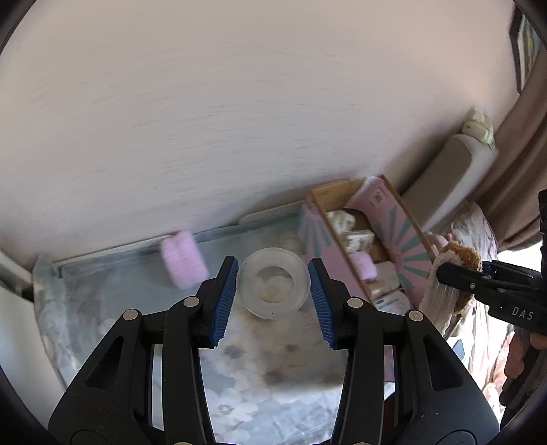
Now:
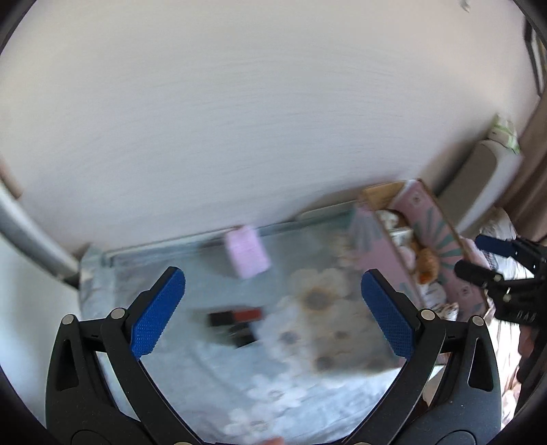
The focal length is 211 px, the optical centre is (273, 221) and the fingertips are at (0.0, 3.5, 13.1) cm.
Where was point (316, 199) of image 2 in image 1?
[258, 200]
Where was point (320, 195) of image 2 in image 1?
[263, 196]
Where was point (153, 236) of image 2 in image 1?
[94, 244]
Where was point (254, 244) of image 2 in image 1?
[191, 251]
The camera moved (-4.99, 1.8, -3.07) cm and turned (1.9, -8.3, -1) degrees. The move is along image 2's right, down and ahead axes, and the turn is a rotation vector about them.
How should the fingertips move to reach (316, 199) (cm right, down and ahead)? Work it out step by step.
In image 1: (258, 200)
Lens distortion: small
Without the rotation = (258, 200) rotated by (-1.9, 8.3, 1) degrees = (289, 207)
Shift in x = 289 − 316 = -27 px
Pixels from centre = 289 − 273 = 16 px
Depth = (focal length × move right − pixels from centre × move ahead) ÷ shift = (211 × (-4.99) − 16 × (-3.07)) ÷ (-27) = (-1052.89 − (-49.12)) ÷ (-27) = -1003.77 ÷ (-27) = 37.2 cm
Right of the camera ≈ 7.8 cm
Down from the camera ≈ -4.0 cm
From the fingertips = (right, down, depth) − fingertips = (7.8, -4.0, 37.2) − (0.0, 3.5, 13.1) = (7.8, -7.5, 24.1) cm
Between the fingers? no
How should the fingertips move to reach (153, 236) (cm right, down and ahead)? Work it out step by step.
In image 1: (94, 244)
Lens distortion: too large to triangulate
Depth ≈ 30.3 cm
Right of the camera ≈ -19.5 cm
Down from the camera ≈ 2.5 cm
From the fingertips = (right, down, depth) − fingertips = (-19.5, 2.5, 30.3) − (0.0, 3.5, 13.1) = (-19.5, -1.0, 17.2) cm
Between the fingers? no
